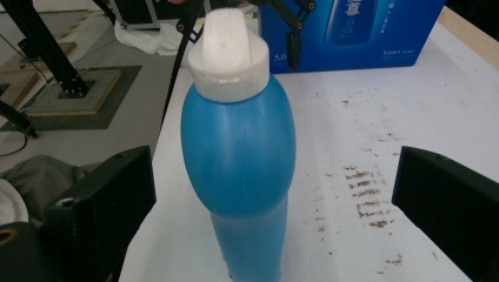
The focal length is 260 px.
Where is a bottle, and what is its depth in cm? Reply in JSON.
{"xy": [241, 147], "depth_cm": 9.8}
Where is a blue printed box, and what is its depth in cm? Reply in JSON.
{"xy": [352, 29], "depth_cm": 36.2}
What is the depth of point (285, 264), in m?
0.222
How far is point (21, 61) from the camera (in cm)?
184.9
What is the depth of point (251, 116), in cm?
10.1
